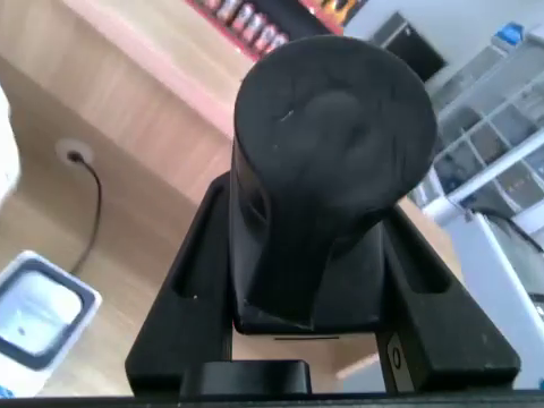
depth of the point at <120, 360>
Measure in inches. About 17.0 inches.
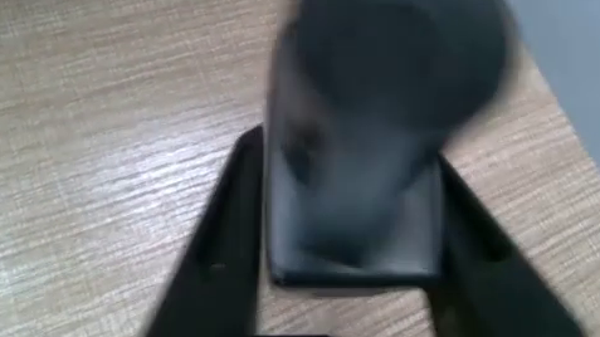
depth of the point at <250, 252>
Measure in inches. About 3.3 inches.
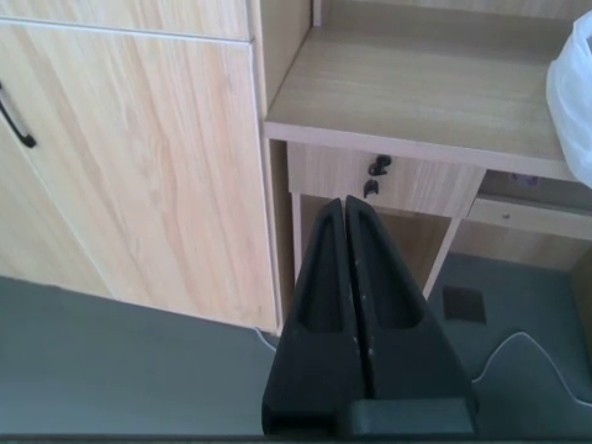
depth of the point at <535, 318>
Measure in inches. About 44.1 inches.
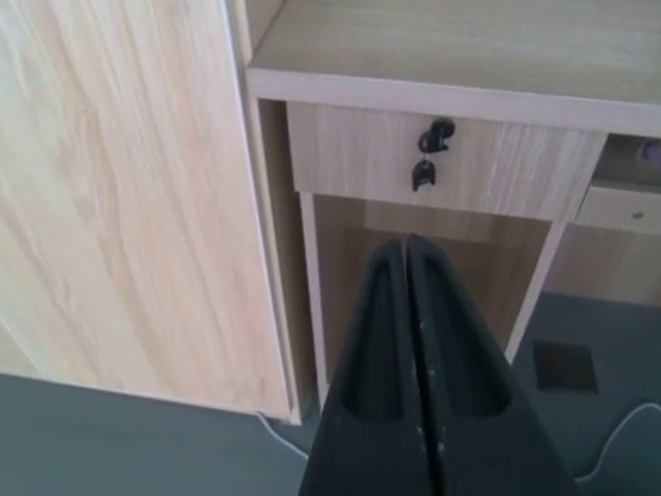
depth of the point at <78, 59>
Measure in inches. About 19.9 inches.
